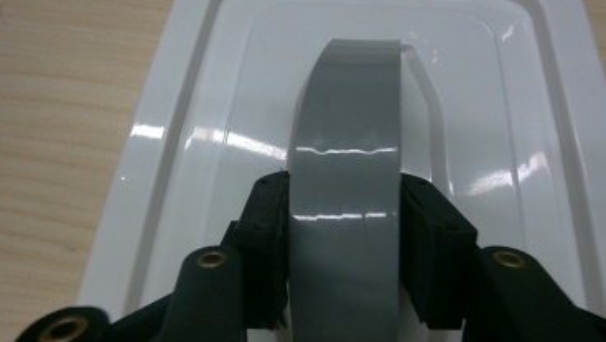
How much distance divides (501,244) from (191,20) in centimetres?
15.5

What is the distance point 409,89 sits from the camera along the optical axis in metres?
0.145

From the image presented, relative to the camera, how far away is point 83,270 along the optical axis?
12.4cm

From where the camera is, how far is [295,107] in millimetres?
143

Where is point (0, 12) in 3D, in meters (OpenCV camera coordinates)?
(-0.144, -0.076, 0.174)

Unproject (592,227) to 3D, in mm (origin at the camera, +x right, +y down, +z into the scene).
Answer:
(99, 19, 119)

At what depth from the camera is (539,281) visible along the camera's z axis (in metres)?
0.059

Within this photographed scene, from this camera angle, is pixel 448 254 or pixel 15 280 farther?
pixel 15 280

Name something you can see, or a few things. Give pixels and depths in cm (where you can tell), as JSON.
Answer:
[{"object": "white lid", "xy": [208, 145], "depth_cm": 14.0}, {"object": "grey tape roll", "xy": [344, 184]}]

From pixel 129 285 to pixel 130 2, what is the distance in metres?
0.131

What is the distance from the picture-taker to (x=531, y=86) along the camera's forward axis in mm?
141

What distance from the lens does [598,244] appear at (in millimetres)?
117

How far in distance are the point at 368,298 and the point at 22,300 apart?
4.75 inches

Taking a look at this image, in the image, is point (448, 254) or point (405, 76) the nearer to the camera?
point (448, 254)

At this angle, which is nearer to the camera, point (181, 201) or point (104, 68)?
point (181, 201)

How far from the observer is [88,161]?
0.460ft

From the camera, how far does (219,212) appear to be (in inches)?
5.09

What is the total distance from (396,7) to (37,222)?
0.555 ft
